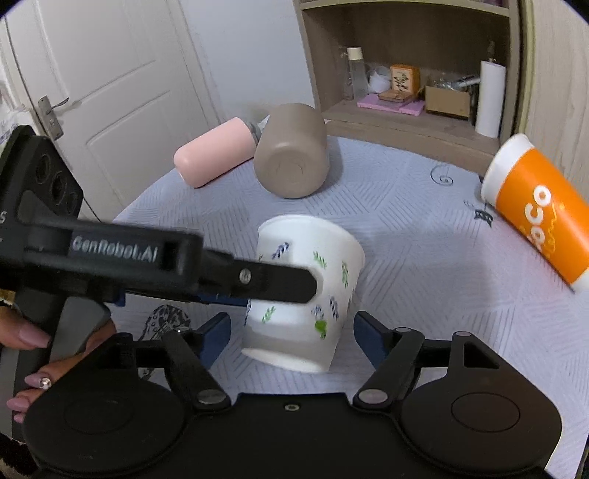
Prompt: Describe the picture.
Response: A black gripper reaches toward a white object with small colored markings on a cloth-covered table, with pink, taupe and orange objects around it and a shelf behind.

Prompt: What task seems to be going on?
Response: A hand-held gripper seems to be picking up or placing the white patterned object.

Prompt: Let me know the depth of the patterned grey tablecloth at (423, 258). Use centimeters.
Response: 20.6cm

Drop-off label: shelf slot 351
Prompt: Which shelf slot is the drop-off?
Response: Slot 351

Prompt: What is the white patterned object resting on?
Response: It is resting on a table covered with a pale striped cloth.

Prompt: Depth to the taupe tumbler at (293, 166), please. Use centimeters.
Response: 24.9cm

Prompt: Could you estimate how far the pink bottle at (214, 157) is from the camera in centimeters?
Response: 32.2cm

